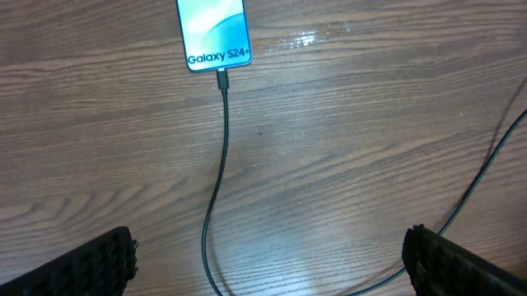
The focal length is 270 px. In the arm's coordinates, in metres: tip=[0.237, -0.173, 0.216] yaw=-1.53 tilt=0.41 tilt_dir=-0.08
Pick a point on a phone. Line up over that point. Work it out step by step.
Phone: pixel (212, 20)
Where the gripper would land: (253, 167)
Error right in the image ~ -0.046 m
Error up in the image ~ 0.167 m
Image right, in the arm's axes = (cos(yaw), sin(yaw)) = (cos(-1.53), sin(-1.53)) = (0.041, -0.999)
Image up, in the arm's axes = (-sin(yaw), cos(yaw)) = (0.999, 0.041)
Move = error right * image right + error up * image up = -0.046 * (0.041, -0.999) + 0.167 * (0.999, 0.041) = (0.165, 0.053) m
New position = tip + move = (0.237, -0.173) + (0.165, 0.053) = (0.402, -0.120) m
Length of the move = sqrt(0.165**2 + 0.053**2) = 0.173 m
Lined up already (within 0.02 m)? 0.173 >= 0.02, so no
